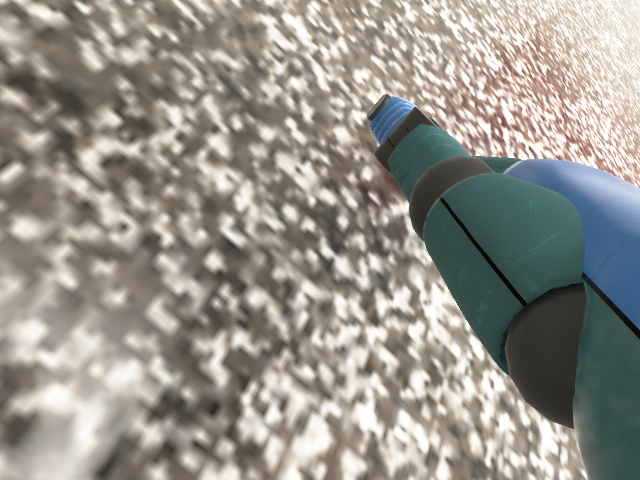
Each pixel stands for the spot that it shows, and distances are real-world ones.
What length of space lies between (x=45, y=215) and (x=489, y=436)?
0.174m

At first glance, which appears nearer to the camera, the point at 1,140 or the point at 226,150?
the point at 1,140

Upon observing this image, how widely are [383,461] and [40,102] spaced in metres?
0.147

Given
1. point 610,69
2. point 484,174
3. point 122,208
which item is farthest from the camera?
point 610,69

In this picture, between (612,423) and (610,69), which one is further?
(610,69)

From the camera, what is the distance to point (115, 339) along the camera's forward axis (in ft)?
0.452

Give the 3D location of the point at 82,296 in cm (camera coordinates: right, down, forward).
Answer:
(-5.9, 1.4, 13.7)

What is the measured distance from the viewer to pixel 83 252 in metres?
0.141

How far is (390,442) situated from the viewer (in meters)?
0.180

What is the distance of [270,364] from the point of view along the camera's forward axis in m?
0.163

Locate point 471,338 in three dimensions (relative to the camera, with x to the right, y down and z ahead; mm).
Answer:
(63, 41, 231)

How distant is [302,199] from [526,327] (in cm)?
12.6

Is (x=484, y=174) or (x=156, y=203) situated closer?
(x=484, y=174)

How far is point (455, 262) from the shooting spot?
10.1 cm

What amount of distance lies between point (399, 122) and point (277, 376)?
0.081 meters

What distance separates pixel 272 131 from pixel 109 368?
0.346 feet

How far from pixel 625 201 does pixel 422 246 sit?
5.69 inches

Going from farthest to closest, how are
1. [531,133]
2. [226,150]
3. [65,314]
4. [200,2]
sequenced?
[531,133], [200,2], [226,150], [65,314]

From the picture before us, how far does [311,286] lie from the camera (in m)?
0.186

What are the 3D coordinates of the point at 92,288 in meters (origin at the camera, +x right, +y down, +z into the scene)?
(-0.057, 0.012, 0.139)

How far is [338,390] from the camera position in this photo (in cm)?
17.5

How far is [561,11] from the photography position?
528mm

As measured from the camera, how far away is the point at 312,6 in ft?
0.839
